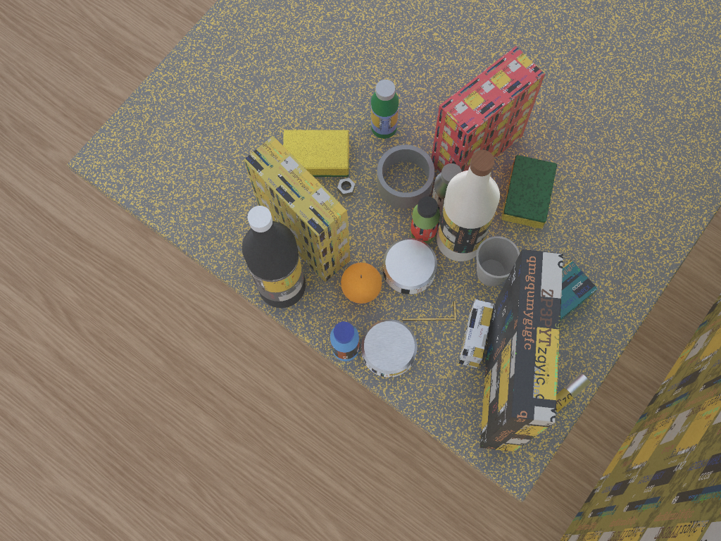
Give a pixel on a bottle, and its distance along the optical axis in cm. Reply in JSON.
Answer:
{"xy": [425, 220], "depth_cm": 134.4}

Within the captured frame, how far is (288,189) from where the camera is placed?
4.021 ft

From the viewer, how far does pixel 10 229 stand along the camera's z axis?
2.257 m

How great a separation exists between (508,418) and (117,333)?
4.434 ft

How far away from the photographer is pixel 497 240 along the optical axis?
4.455 ft

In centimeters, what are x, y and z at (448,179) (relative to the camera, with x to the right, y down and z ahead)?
(13.1, -13.5, 131.8)

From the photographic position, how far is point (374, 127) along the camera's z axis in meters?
1.468

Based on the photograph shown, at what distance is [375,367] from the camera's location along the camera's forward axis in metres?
1.336

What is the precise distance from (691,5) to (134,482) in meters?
1.548

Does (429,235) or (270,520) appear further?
(270,520)

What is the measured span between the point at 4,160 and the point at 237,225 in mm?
1155

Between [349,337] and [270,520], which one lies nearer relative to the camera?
[349,337]

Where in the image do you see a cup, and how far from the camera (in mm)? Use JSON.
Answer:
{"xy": [496, 260], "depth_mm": 1417}

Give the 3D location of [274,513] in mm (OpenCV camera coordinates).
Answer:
(-196, 559, 2039)

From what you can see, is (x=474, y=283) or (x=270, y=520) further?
(x=270, y=520)

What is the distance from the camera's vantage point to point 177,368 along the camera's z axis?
2.144 metres

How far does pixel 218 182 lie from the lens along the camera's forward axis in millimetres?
1468

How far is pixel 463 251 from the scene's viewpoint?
137.3 cm

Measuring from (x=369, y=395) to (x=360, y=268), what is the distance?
81.6cm
